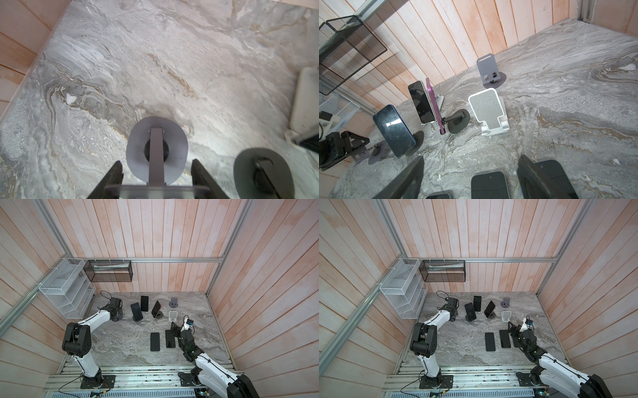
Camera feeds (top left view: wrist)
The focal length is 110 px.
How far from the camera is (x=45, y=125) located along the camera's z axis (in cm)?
20.0

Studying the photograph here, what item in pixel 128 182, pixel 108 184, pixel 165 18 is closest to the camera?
pixel 108 184

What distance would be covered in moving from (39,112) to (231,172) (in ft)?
1.120

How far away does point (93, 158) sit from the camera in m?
0.184

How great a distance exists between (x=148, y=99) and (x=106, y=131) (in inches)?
3.46

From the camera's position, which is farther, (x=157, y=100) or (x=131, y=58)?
(x=131, y=58)

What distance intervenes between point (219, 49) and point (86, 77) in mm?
259

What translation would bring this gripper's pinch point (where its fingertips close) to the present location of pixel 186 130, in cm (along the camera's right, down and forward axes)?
(5.1, -0.8, 9.1)

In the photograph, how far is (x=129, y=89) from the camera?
20.5cm

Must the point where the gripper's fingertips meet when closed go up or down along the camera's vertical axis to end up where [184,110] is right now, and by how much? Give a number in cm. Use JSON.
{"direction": "up", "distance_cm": 3.8}

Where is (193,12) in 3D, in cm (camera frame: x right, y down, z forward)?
(7.8, -17.7, 23.3)

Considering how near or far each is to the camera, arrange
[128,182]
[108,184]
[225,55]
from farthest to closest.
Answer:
[225,55] > [128,182] > [108,184]

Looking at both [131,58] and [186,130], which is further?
[131,58]

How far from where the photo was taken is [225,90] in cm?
19.6

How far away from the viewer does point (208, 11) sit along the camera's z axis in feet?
0.759

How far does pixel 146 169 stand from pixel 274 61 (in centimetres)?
27.8

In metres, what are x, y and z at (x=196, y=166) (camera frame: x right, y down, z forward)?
(0.030, 0.044, 0.083)

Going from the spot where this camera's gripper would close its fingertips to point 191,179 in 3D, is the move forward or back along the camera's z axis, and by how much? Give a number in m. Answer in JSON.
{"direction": "back", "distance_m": 0.018}

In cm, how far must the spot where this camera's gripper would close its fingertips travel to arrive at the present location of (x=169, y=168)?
6.6

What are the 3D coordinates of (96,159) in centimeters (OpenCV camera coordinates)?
(-9.8, 8.7, 18.3)

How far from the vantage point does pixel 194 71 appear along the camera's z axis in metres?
0.206

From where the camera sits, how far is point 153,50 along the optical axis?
8.65 inches

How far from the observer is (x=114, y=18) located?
0.241 meters

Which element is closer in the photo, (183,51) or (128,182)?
(128,182)

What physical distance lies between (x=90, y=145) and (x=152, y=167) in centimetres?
14.1

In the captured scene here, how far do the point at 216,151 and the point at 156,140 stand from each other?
0.109 m

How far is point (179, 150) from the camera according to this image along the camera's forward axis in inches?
5.97
